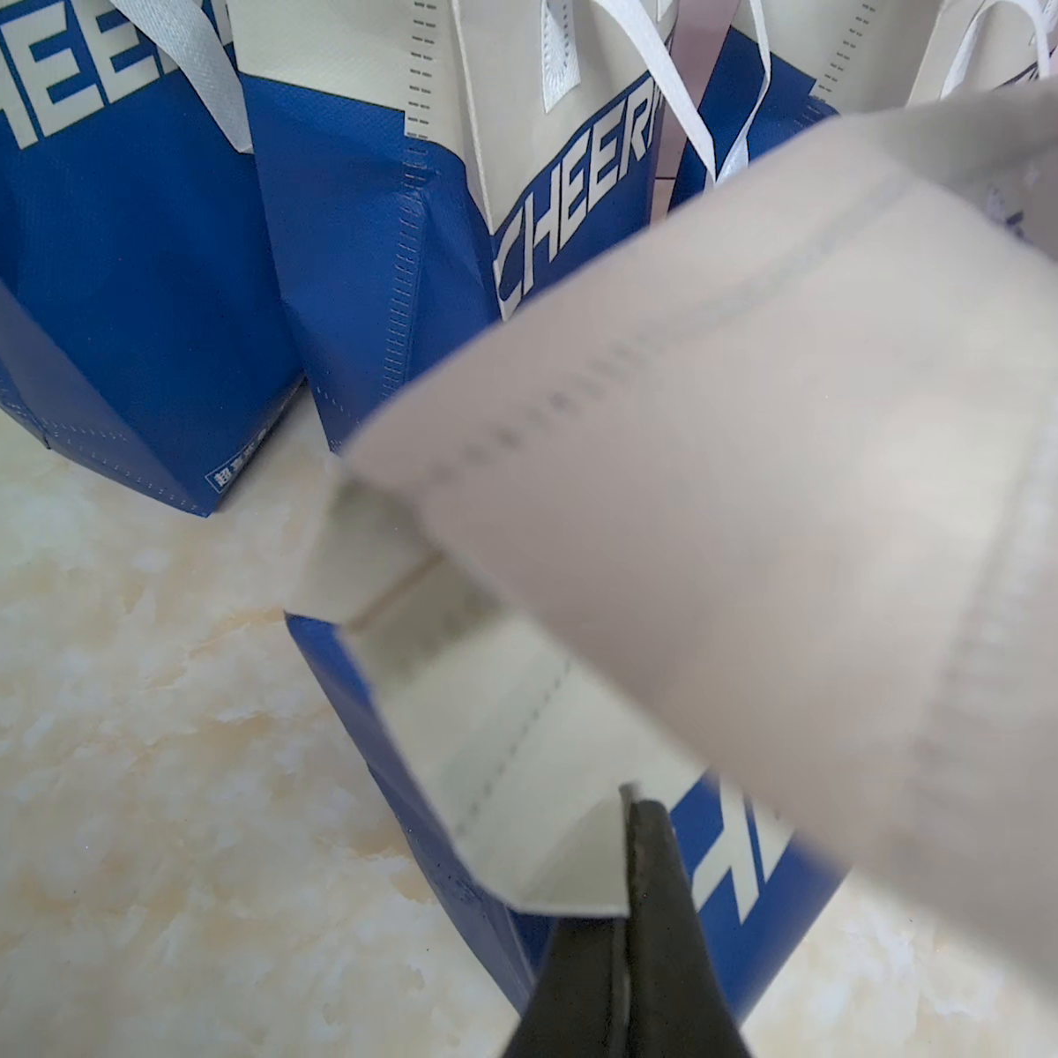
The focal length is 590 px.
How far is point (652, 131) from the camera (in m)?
0.24
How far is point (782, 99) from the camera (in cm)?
27.2
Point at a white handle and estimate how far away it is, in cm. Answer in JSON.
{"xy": [201, 46], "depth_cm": 18.0}
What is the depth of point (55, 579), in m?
0.28
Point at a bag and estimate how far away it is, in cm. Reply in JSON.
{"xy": [454, 130], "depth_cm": 15.5}
